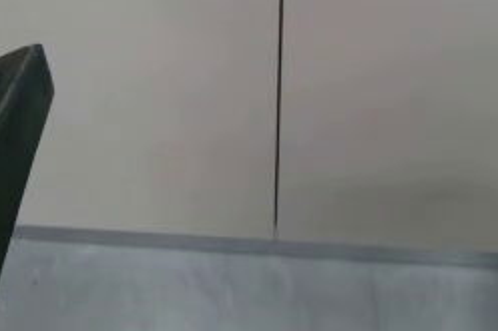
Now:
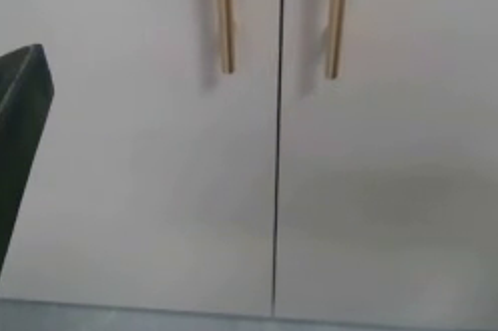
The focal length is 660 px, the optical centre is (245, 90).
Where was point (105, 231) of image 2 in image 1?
[75, 122]
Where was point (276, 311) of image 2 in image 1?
[278, 234]
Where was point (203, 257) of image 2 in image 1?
[193, 158]
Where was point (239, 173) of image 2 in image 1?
[235, 32]
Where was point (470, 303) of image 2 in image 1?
out of view
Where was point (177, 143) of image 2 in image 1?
out of view
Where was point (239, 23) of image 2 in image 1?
out of view
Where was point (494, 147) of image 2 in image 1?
out of view
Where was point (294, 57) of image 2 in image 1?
out of view
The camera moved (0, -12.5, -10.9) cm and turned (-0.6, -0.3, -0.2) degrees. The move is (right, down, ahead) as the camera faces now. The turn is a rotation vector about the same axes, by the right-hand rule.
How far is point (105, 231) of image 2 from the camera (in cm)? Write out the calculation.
In image 1: (75, 122)
Lens distortion: small
Corrected for the turn = (75, 122) rotated by (0.6, 0.3, 0.2) degrees = (79, 114)
Disparity in y = 114 − 231 = -117 px
Pixels from centre = 114 − 90 = 24 px
Depth = (focal length × move down − pixels from centre × move ahead) / disparity = (660 × (-12.5) − 24 × (-10.9)) / (-117) = (-8250 − (-261.6)) / (-117) = -7988.4 / (-117) = 68.3 cm
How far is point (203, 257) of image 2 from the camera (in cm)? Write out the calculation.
In image 1: (193, 158)
Lens distortion: small
Corrected for the turn = (193, 158) rotated by (0.6, 0.3, 0.2) degrees = (196, 151)
Disparity in y = 151 − 257 = -106 px
Pixels from centre = 151 − 90 = 61 px
Depth = (focal length × move down − pixels from centre × move ahead) / disparity = (660 × (-12.5) − 61 × (-10.9)) / (-106) = (-8250 − (-664.9)) / (-106) = -7585.1 / (-106) = 71.6 cm
